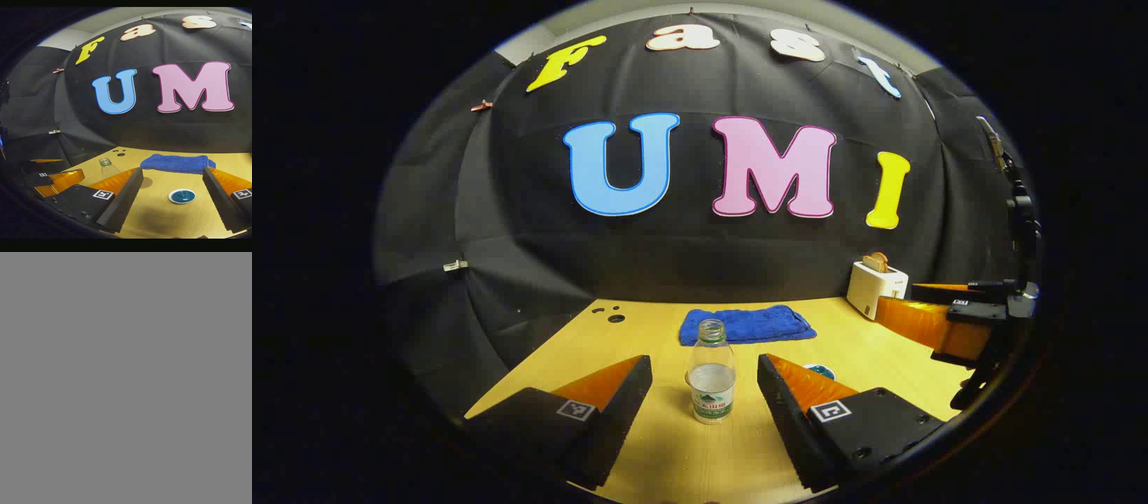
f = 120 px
Question: What's the camera depth reading for the teacup lid at (182, 196)?
A) 0.15 metres
B) 0.29 metres
Answer: B

Question: The blue cloth at (176, 163) is how far from the camera?
A) 2.30 metres
B) 1.09 metres
C) 0.51 metres
D) 0.24 metres
Answer: C

Question: Of pixel (152, 61) and pixel (173, 183), which lies nearer to the camera?
A) pixel (152, 61)
B) pixel (173, 183)
Answer: B

Question: For this image, is pixel (175, 135) less than 0.9 metres away from the camera?
A) No
B) Yes
Answer: B

Question: distance camera pixel (114, 98)
A) 1.40 metres
B) 0.73 metres
Answer: B

